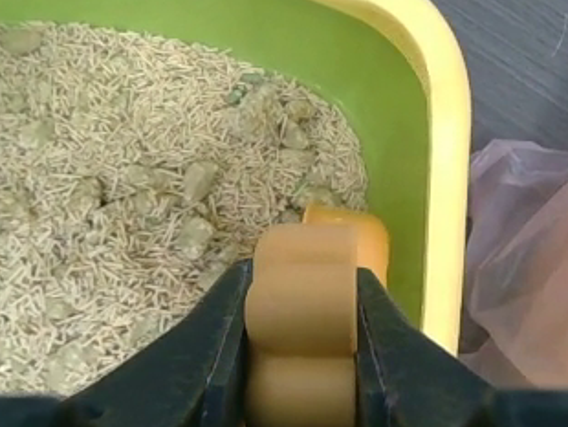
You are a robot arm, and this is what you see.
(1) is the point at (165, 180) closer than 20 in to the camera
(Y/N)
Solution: Y
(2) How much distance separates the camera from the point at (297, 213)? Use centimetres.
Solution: Close to 35.1 cm.
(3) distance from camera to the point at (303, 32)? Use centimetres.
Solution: It's roughly 31.7 cm from the lens.
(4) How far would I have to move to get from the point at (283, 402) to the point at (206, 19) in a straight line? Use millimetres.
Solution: approx 255 mm
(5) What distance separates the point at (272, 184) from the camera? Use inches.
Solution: It's about 13.7 in away.
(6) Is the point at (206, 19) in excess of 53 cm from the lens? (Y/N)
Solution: N
